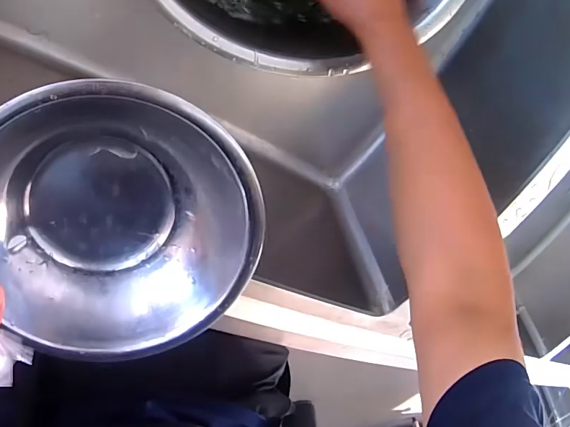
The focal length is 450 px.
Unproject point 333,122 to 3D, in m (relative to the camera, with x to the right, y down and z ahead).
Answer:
(0.077, -0.138, 0.676)

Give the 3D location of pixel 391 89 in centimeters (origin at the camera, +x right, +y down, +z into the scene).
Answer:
(9.4, -10.3, 36.4)

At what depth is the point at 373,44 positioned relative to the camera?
14.26 inches

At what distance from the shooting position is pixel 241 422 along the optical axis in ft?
1.551

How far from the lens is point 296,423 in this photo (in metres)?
2.316

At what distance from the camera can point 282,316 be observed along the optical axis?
0.469 metres

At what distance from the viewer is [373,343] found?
0.531 meters

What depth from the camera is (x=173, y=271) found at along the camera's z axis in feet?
0.989

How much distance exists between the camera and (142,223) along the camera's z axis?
0.288m

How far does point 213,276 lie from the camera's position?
0.916 ft

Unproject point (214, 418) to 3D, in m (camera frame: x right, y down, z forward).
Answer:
(-0.067, 0.229, 0.453)

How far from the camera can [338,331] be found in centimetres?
50.5
